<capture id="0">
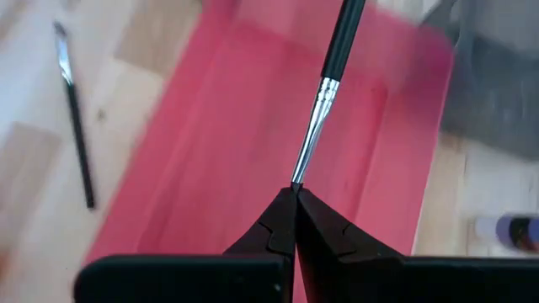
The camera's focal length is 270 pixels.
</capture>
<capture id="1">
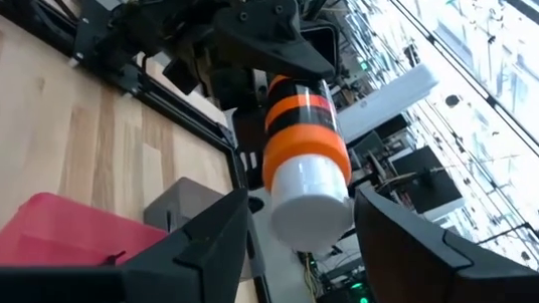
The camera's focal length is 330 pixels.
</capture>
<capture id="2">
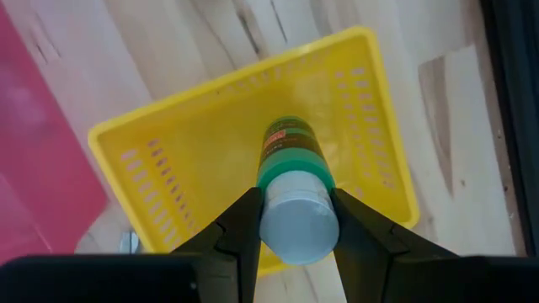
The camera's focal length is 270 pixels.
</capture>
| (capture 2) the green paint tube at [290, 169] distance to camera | 110mm. |
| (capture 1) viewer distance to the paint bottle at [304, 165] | 117mm. |
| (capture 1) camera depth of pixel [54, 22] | 527mm. |
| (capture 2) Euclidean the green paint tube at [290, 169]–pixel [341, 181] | 106mm. |
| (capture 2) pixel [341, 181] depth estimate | 205mm. |
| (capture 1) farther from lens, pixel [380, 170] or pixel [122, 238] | Pixel [380, 170]. |
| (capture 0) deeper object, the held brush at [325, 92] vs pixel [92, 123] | Pixel [92, 123]. |
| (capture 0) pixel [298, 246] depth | 91mm. |
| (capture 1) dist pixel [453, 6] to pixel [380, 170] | 2484mm. |
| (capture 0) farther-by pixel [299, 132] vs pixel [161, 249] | 35mm. |
